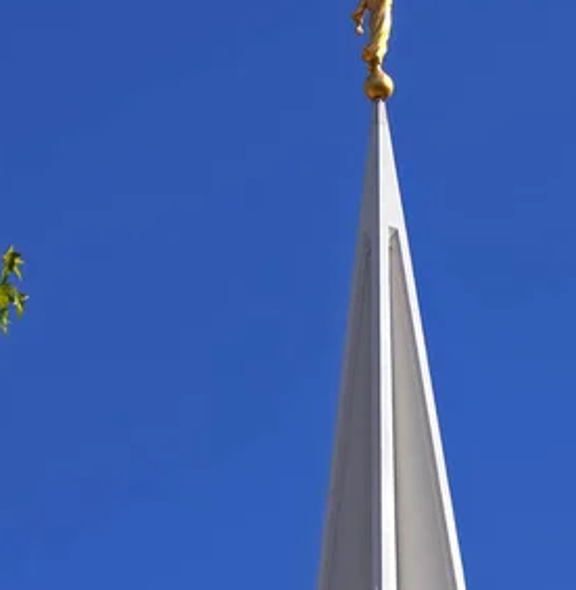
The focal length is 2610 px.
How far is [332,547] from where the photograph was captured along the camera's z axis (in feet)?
117

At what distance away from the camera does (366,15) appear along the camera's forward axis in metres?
40.5

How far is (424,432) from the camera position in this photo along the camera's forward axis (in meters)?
36.4

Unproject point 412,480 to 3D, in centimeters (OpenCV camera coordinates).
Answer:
(171, 255, 3584)

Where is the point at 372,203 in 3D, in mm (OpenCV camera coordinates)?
(1249, -1356, 38628)

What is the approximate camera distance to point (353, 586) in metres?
35.0

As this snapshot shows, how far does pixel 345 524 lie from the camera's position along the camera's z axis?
117 ft

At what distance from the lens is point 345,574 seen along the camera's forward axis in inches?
1389

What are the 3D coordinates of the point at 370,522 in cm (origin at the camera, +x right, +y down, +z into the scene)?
(111, 307, 3519)

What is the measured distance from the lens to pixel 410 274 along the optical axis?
125ft

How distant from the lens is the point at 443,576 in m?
34.9

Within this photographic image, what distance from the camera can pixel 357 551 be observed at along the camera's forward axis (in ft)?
116
